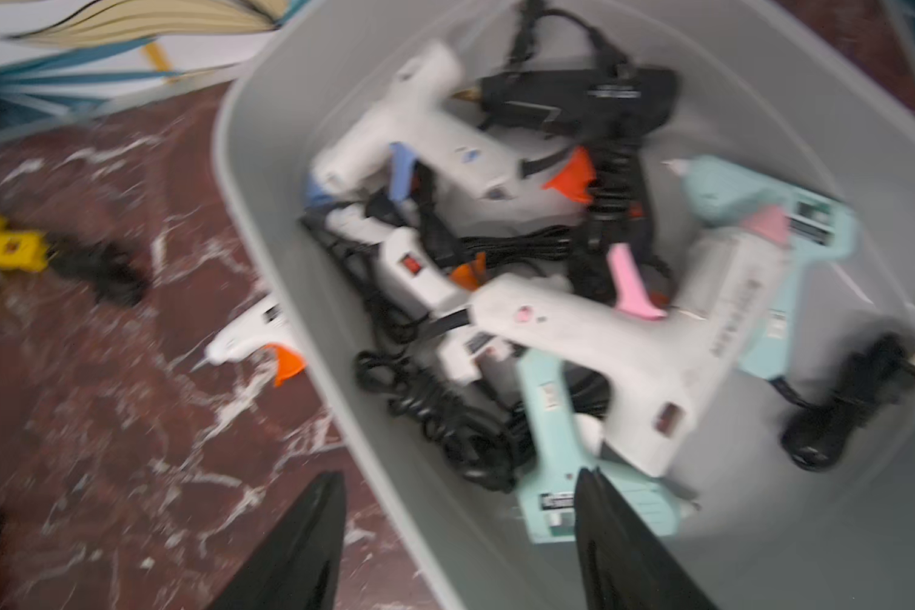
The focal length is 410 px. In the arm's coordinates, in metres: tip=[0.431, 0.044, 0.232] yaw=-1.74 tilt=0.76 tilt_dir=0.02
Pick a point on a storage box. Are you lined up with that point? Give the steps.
Storage box: pixel (798, 60)
Spot straight below the gripper: (505, 426)
Offset right in the image ≈ 0.175 m
Offset up in the image ≈ 0.192 m
Image right, in the arm's axes = (cos(yaw), sin(yaw)) = (cos(-1.74), sin(-1.74)) = (-0.168, -0.986)
Image up, in the arm's axes = (-sin(yaw), cos(yaw)) = (0.986, -0.168)
Move = offset right × image right + offset up × image up = 0.175 × (-0.168, -0.986) + 0.192 × (0.986, -0.168) = (0.160, -0.205) m
Goal = tip + move = (0.431, 0.044) + (0.160, -0.205) = (0.591, -0.161) m
Length of the move = √(0.160² + (-0.205)²) = 0.260 m
Lined up (within 0.02 m)? 0.260 ≥ 0.02, so no
